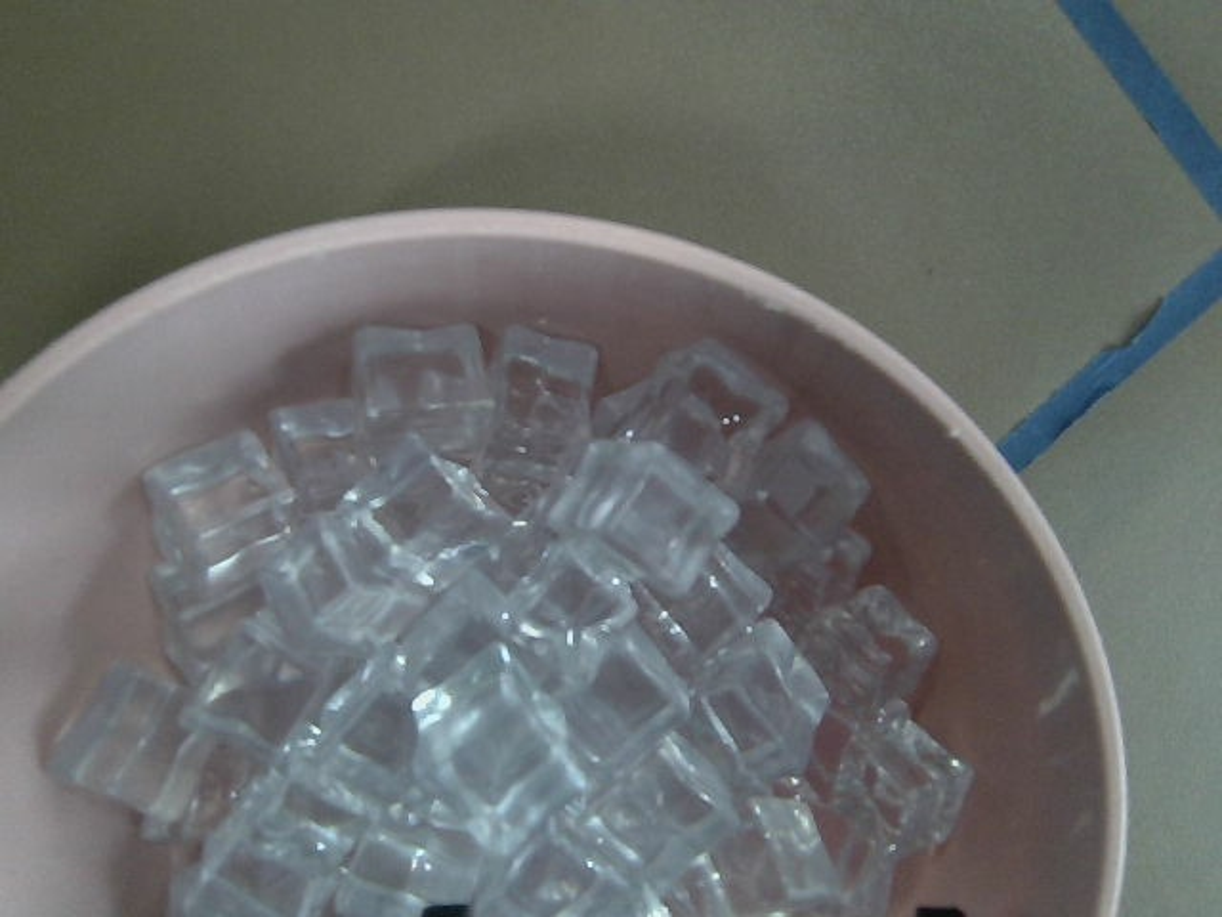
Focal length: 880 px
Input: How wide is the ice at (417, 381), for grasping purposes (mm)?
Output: 26 millimetres
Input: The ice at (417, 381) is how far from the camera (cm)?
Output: 17.1 centimetres
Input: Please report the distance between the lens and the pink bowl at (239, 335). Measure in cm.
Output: 14.5 centimetres
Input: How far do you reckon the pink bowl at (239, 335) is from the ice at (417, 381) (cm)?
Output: 3.5 centimetres
